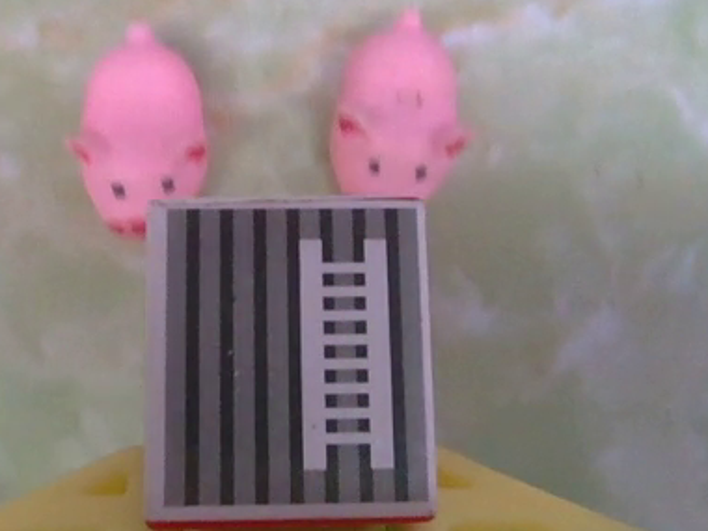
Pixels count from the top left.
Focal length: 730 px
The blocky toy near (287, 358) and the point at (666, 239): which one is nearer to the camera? the blocky toy near (287, 358)
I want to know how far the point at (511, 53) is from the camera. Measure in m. That's 0.210m.
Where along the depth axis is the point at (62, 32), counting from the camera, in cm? 19.1cm from the camera.
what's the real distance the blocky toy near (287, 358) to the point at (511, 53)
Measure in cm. It comes to 16.9cm.
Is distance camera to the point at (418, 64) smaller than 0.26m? Yes
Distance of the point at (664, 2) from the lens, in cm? The point at (664, 2) sits about 22.1cm away.
